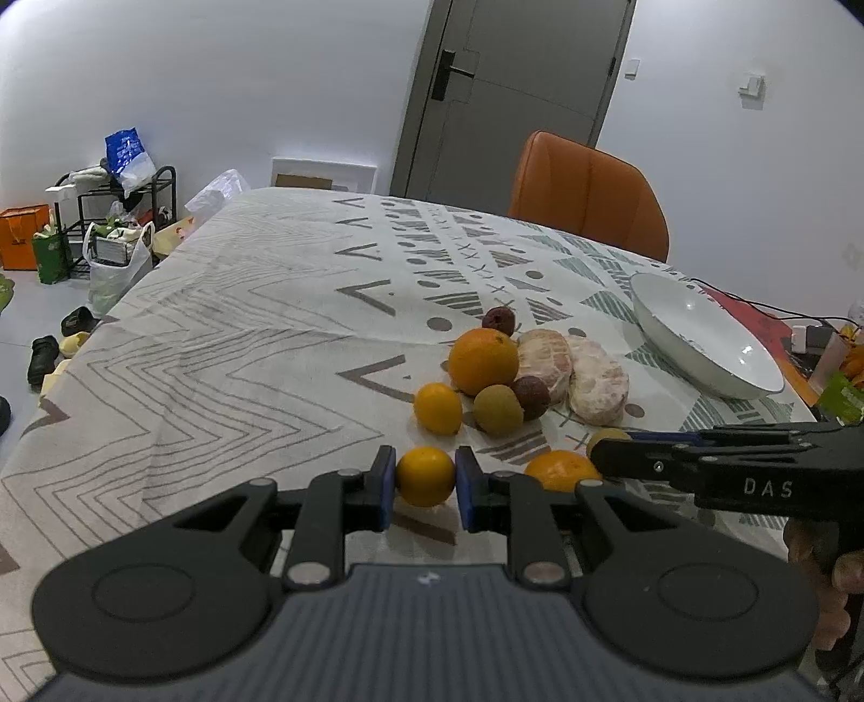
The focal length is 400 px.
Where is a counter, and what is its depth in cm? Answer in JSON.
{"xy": [216, 357], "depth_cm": 20.7}
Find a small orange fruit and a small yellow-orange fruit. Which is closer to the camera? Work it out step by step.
Small orange fruit: at (425, 476), depth ≈ 13.1 cm
Small yellow-orange fruit: at (438, 408), depth ≈ 19.7 cm
Depths: 13.1 < 19.7
Answer: small orange fruit
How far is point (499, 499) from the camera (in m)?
0.102
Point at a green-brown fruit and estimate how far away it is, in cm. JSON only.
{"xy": [498, 409], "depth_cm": 20.4}
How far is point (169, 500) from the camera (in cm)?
13.3
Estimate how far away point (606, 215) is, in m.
0.863
